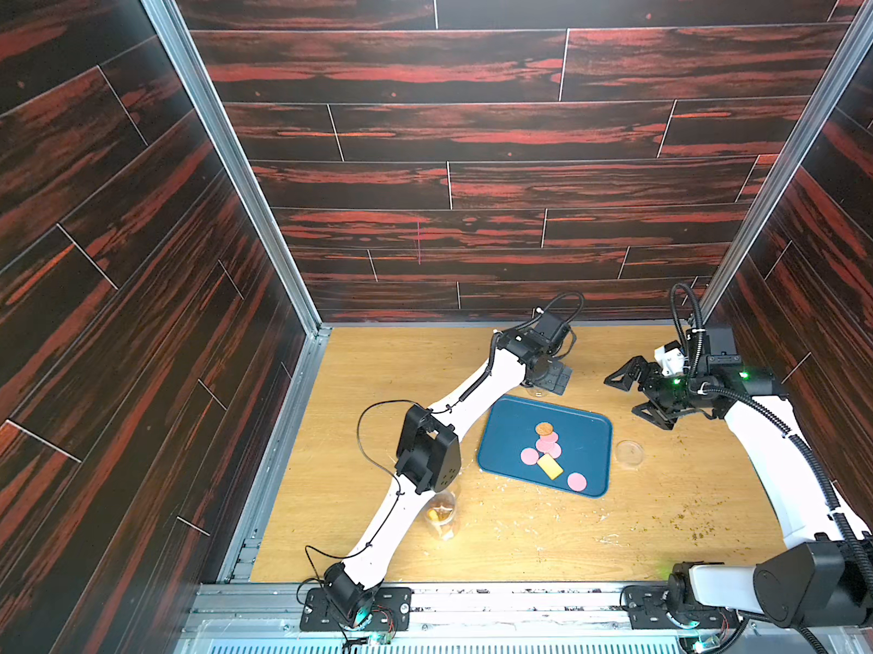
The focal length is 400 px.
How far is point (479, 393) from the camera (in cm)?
63.3
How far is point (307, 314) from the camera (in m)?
1.20
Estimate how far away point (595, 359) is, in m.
1.13
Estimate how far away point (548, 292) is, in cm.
115.6
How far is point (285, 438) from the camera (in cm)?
100.6
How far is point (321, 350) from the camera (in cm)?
119.2
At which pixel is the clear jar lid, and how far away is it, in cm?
(630, 454), 95.6 cm
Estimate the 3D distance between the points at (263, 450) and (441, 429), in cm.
63.8
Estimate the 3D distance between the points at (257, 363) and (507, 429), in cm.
62.6
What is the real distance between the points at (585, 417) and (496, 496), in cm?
30.5
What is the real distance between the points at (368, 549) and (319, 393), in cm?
55.0
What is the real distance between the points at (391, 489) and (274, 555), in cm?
38.3
